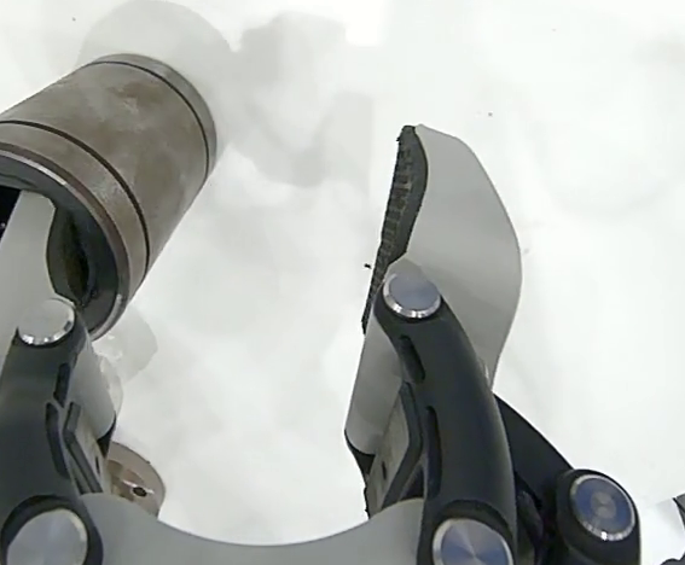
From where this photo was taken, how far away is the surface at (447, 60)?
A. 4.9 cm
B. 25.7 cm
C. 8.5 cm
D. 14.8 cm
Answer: D
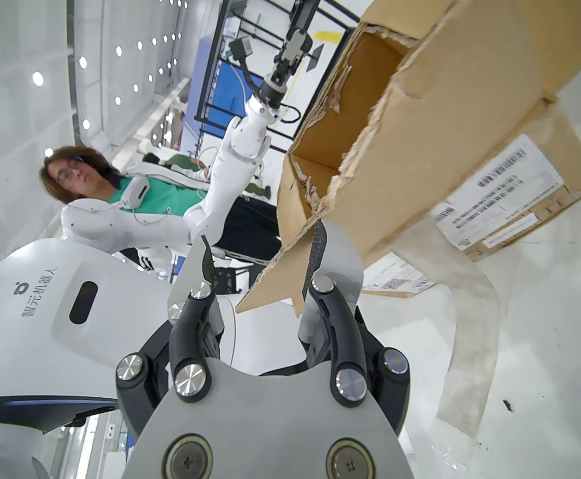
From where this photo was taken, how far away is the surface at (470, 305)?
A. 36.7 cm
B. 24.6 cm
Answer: B
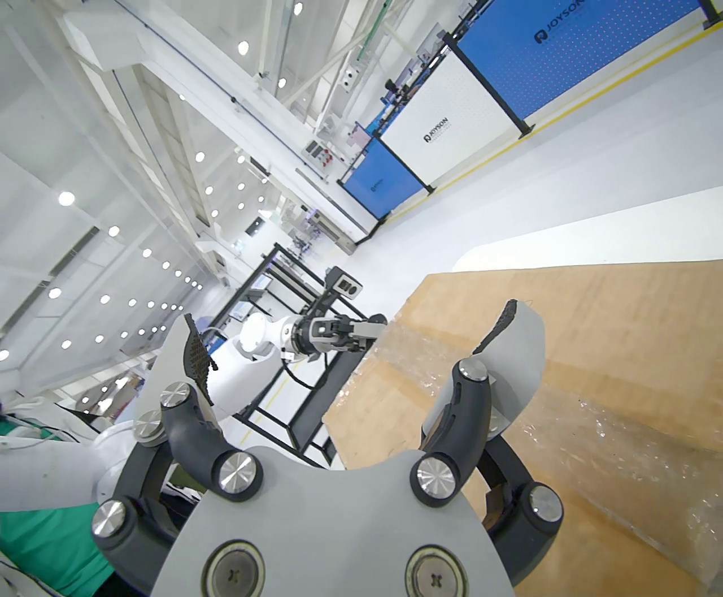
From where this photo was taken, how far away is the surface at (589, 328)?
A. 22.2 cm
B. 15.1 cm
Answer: B
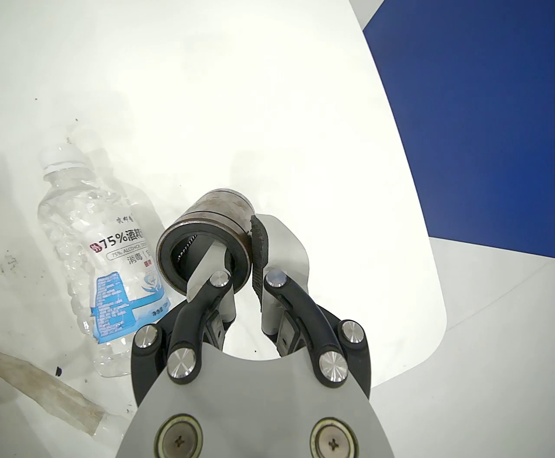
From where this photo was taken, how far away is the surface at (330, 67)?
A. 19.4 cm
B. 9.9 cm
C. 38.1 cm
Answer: A
